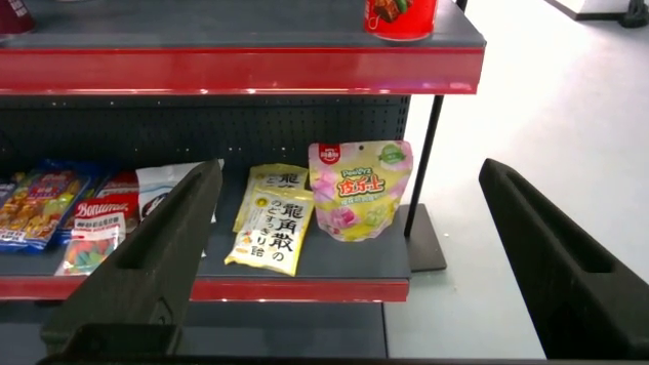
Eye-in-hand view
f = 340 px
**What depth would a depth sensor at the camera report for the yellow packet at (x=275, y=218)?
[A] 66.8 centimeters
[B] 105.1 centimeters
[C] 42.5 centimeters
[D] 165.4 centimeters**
[A] 66.8 centimeters

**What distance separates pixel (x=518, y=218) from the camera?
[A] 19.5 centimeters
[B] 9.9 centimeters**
[B] 9.9 centimeters

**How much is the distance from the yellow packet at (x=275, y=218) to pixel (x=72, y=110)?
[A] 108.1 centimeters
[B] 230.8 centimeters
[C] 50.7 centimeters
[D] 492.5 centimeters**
[C] 50.7 centimeters

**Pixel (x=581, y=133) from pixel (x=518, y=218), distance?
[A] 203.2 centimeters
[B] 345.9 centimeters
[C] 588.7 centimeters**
[A] 203.2 centimeters

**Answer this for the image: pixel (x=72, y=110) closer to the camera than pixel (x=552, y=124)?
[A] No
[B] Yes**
[B] Yes

